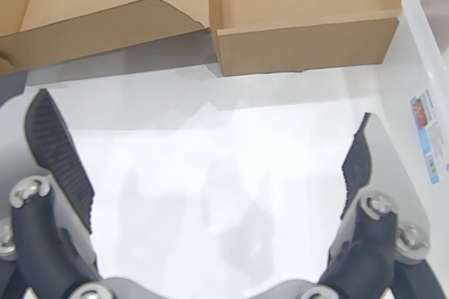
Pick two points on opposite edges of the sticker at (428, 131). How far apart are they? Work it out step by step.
Actual size: about 4.7 cm
Opposite edges: (420, 95), (438, 168)
Size in the image = sqrt((438 - 420)^2 + (168 - 95)^2) = 75 px
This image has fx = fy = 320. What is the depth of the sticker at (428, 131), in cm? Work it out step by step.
Distance from the camera = focal length * actual size / size in the image = 320 * 4.7 / 75 = 20.1 cm
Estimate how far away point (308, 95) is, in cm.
28.1
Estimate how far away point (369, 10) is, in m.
0.313
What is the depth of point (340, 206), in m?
0.238
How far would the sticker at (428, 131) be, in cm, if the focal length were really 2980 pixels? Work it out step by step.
Distance from the camera = focal length * actual size / size in the image = 2980 * 4.7 / 75 = 186.7 cm
